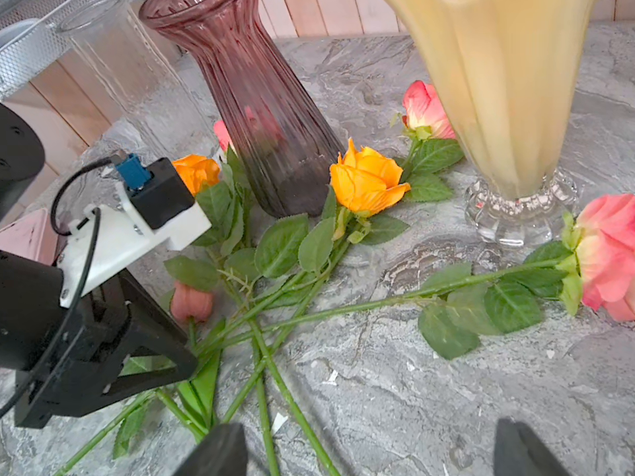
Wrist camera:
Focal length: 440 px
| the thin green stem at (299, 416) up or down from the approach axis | Down. |
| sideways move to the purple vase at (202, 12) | 12.2 cm left. |
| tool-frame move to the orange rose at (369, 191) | 0.6 cm left, 8.5 cm down, 28.6 cm forward. |
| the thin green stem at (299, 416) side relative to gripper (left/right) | Left. |
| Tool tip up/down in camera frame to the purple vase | Up. |
